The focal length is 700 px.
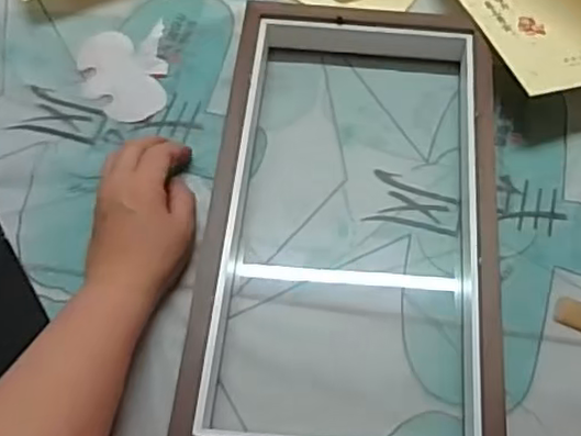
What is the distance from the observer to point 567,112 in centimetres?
56.0

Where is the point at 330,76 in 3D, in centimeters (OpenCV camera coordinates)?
(3.4, -12.1, 58.4)

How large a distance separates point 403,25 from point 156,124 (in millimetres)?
217

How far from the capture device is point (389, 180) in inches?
21.17

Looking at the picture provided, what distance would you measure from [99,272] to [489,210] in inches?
10.47

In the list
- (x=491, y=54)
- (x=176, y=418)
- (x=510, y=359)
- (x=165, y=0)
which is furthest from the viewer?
(x=165, y=0)

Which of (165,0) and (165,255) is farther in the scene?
(165,0)

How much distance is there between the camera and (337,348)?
0.494 metres

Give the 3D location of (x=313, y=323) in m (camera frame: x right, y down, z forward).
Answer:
(0.017, 0.074, 0.502)

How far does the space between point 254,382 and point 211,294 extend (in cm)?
6.8

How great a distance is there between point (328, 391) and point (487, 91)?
249 mm

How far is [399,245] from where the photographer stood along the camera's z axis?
517mm

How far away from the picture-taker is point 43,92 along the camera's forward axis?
59.1cm

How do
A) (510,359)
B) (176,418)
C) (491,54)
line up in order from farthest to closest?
(491,54), (510,359), (176,418)

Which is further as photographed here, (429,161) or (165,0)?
(165,0)

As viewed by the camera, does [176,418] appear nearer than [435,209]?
Yes

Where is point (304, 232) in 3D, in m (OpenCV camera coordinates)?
(0.012, 0.010, 0.526)

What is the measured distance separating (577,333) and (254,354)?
22.6cm

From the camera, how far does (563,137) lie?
54.7cm

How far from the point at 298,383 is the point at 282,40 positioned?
0.901ft

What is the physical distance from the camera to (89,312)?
441 mm

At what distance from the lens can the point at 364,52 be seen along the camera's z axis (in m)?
0.577

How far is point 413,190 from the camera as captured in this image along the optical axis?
534 millimetres
